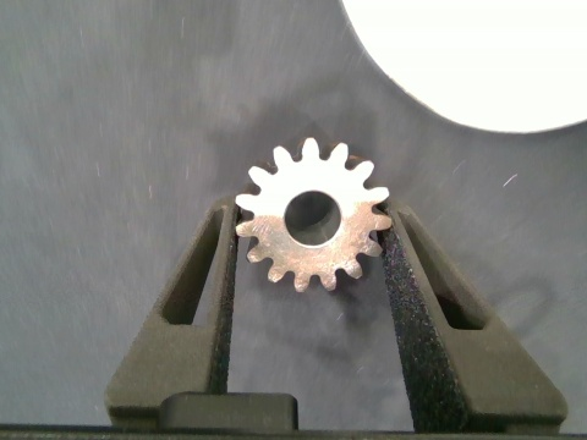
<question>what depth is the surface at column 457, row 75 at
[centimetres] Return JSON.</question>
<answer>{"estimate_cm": 14.0}</answer>
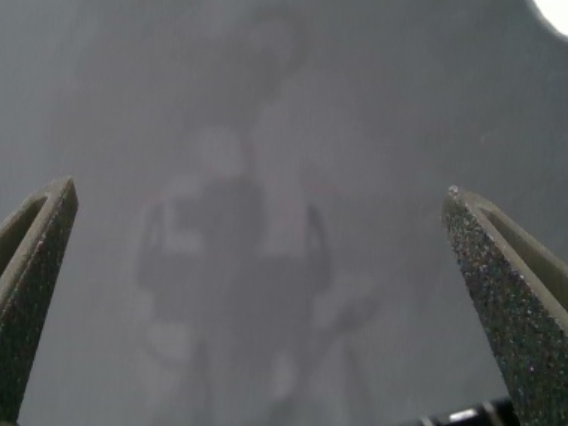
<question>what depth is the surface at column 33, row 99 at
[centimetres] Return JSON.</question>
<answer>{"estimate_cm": 30.6}</answer>
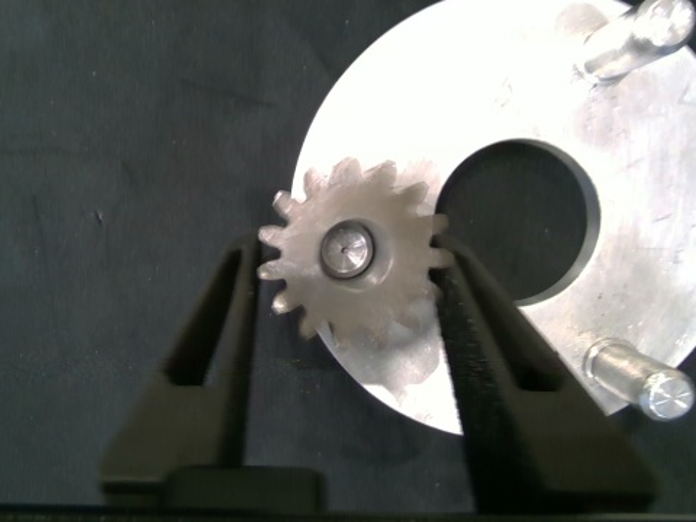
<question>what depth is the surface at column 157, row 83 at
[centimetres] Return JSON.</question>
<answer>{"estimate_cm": 13.8}</answer>
